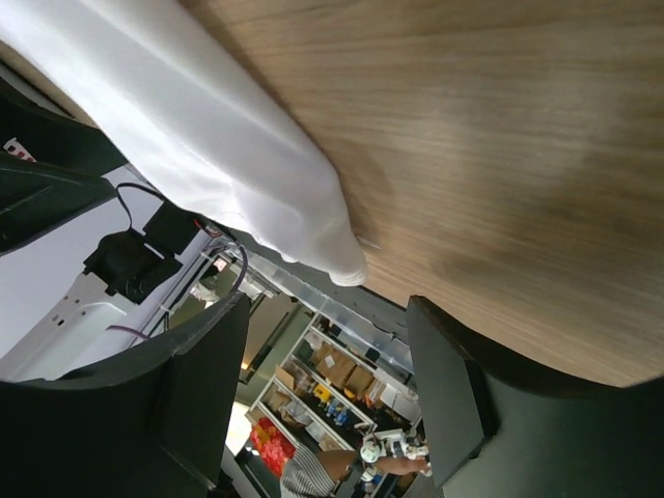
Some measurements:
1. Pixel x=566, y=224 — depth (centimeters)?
about 7.5 centimeters
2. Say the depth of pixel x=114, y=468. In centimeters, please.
about 6.4 centimeters
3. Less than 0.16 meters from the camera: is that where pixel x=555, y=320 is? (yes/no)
yes
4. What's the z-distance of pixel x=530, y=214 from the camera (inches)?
about 3.1 inches
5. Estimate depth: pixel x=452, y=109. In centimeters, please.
about 6.6 centimeters
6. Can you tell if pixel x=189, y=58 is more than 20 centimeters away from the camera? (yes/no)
no
